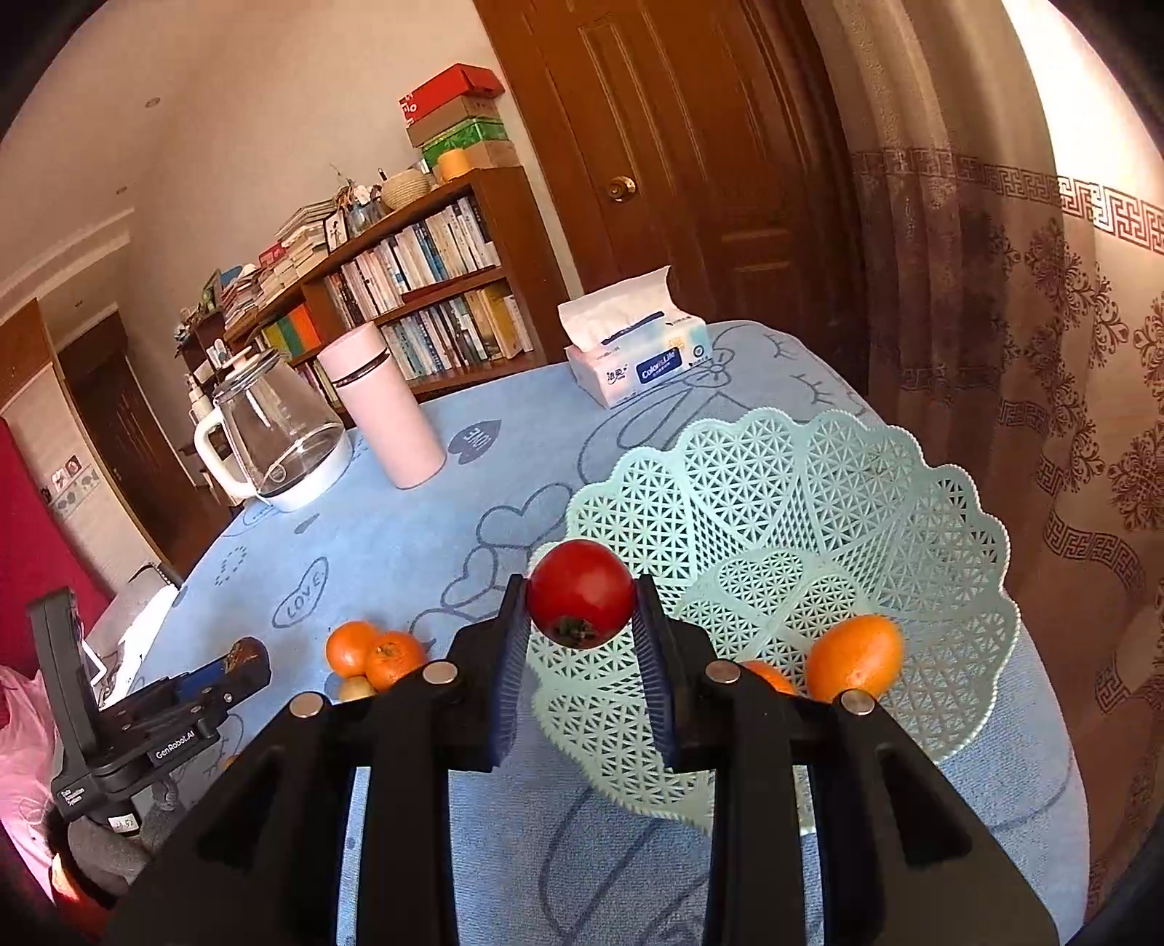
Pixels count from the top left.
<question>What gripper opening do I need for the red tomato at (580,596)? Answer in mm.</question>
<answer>around 29 millimeters</answer>
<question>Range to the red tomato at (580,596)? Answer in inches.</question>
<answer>around 4 inches</answer>
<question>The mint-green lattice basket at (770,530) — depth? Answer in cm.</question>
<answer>around 24 centimeters</answer>
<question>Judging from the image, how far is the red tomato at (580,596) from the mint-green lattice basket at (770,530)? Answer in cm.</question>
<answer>around 17 centimeters</answer>
